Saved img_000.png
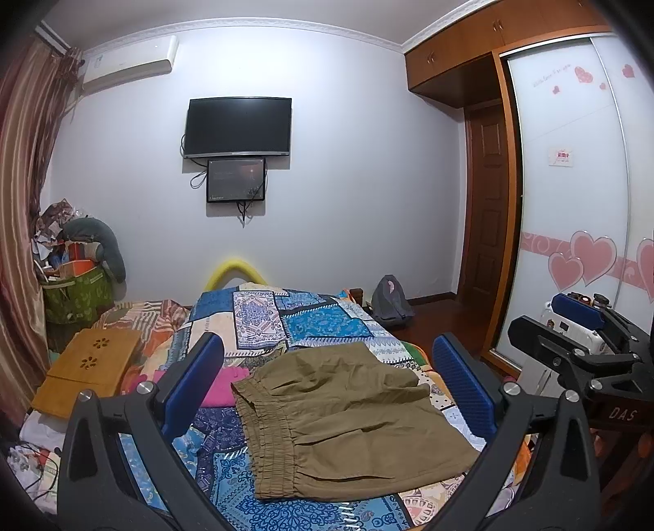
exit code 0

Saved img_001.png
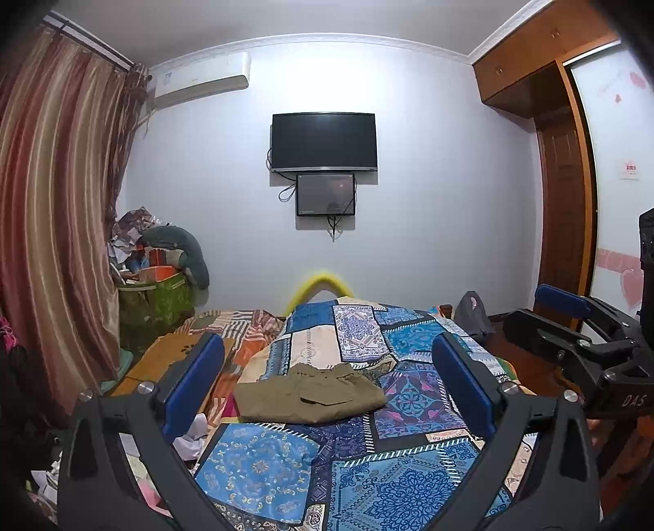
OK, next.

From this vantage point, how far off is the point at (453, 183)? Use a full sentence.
Judging by eye, the point at (453, 183) is 1.74 metres from the camera.

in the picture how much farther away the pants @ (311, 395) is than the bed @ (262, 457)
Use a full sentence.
The pants @ (311, 395) sit deeper in the scene than the bed @ (262, 457), by 0.17 metres.

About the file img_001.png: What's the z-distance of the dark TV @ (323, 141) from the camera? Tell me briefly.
The dark TV @ (323, 141) sits 1.58 metres from the camera.

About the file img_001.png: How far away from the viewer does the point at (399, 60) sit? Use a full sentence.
From where the picture was taken, the point at (399, 60) is about 1.53 metres away.

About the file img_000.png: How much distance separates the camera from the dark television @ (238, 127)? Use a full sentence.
Seen from the camera, the dark television @ (238, 127) lies at a depth of 1.43 metres.

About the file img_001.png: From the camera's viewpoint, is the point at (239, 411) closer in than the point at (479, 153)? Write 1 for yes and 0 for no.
1

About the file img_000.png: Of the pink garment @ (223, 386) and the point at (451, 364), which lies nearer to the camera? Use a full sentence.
Between the pink garment @ (223, 386) and the point at (451, 364), the one closer to the camera is the point at (451, 364).

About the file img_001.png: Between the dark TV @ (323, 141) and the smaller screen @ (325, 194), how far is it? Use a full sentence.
From the smaller screen @ (325, 194) to the dark TV @ (323, 141) it is 0.38 metres.

